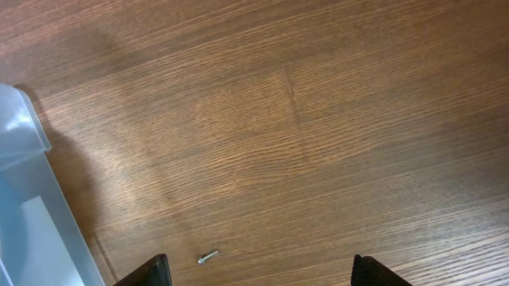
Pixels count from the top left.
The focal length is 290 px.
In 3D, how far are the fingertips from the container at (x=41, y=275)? about 32.4 cm
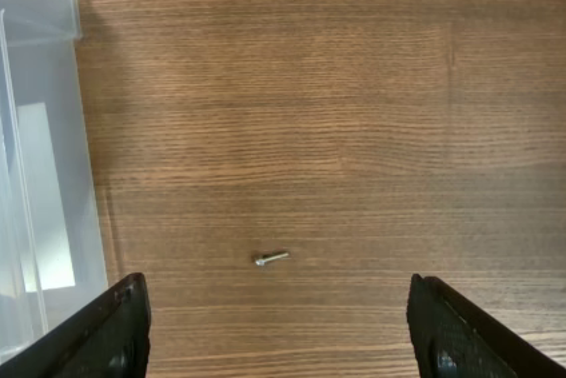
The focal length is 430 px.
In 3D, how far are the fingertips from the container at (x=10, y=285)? about 12.5 cm
